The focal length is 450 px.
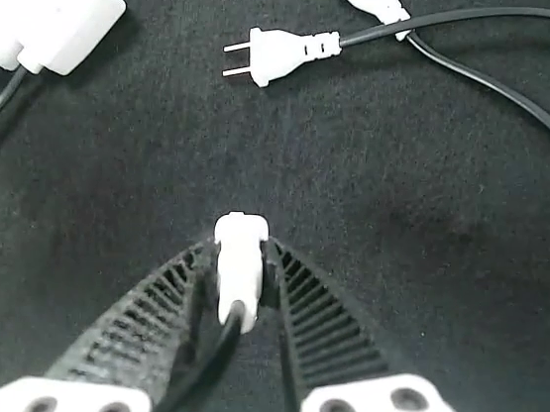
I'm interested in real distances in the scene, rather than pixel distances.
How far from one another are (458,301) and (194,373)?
0.124 meters

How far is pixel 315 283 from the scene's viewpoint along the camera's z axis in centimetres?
11.2

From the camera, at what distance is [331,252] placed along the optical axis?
0.617 feet

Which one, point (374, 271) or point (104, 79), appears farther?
point (104, 79)

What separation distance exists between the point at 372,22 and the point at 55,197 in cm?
16.8

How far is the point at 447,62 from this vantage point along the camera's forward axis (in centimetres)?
18.6

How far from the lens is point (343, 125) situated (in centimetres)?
19.3

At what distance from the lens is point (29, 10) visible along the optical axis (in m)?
0.206

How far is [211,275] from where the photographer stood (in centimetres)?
12.1

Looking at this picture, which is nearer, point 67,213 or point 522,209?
point 522,209

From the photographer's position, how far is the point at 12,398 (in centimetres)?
7.5

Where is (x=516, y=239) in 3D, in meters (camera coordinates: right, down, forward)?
(0.095, 0.013, 0.176)

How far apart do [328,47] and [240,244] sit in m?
0.108

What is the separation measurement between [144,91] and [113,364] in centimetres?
15.7

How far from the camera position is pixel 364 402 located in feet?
0.253

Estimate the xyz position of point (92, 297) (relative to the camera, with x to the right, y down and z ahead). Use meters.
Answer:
(-0.083, 0.042, 0.206)

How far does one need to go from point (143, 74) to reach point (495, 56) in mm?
158

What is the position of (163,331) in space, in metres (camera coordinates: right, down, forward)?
(-0.023, 0.026, 0.094)

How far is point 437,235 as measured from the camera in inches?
7.13

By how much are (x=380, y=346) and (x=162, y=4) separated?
0.195 meters

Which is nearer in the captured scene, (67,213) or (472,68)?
(472,68)
